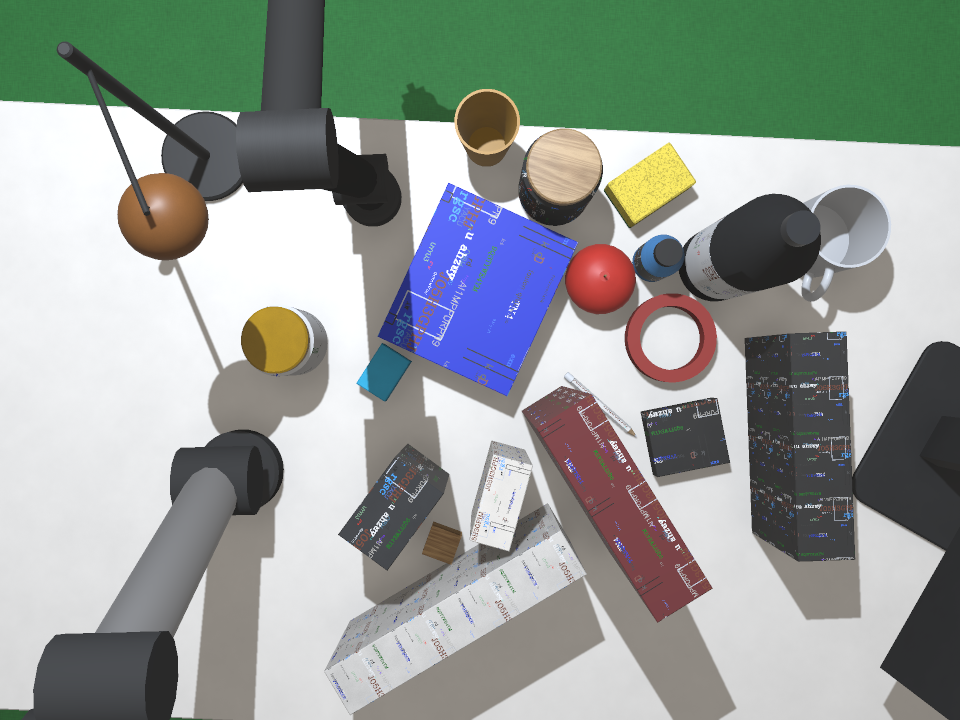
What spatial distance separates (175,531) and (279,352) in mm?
230

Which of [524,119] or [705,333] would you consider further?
[524,119]

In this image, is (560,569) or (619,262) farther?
(619,262)

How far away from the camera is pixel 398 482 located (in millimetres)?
955

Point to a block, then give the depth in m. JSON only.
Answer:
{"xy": [442, 543], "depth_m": 1.098}

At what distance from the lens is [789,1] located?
2003 mm

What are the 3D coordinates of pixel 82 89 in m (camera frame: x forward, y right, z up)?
(2.004, -0.853, 0.581)

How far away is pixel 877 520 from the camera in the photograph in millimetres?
1126

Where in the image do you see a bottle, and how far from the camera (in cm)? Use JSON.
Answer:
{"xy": [752, 249], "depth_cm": 87.1}

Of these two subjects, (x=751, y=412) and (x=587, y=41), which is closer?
(x=751, y=412)

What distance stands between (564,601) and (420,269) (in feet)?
1.423

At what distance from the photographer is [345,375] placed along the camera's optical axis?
3.700ft

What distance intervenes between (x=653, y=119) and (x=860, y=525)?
1.134 m

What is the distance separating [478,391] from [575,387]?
117 millimetres

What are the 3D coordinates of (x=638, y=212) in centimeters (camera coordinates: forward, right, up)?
(108.7, 18.5, 17.2)

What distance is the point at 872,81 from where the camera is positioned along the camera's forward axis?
6.567 feet

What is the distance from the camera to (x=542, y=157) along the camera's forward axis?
986mm

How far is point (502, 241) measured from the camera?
1067 mm

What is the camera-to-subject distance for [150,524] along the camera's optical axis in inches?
44.38
